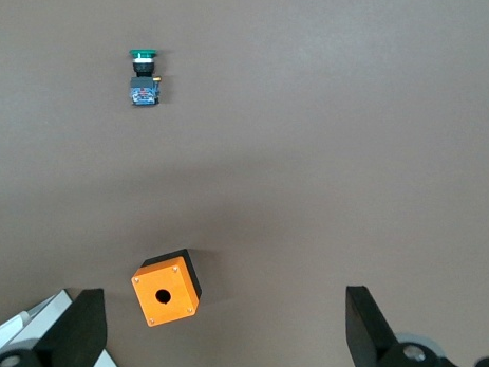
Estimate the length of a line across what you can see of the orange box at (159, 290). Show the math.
Actual size ≈ 8.7 cm
Endpoints: (138, 298), (196, 278)
Size in pixels = √((196 - 138)² + (298 - 278)²) = 61 px
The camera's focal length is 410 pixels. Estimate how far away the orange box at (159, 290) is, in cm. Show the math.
Depth = focal length × actual size / size in pixels = 410 × 8.7 / 61 = 58.5 cm
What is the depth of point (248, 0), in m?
0.584
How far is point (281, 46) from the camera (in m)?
0.590
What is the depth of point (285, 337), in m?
0.646
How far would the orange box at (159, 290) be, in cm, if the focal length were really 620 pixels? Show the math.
Depth = focal length × actual size / size in pixels = 620 × 8.7 / 61 = 88.4 cm
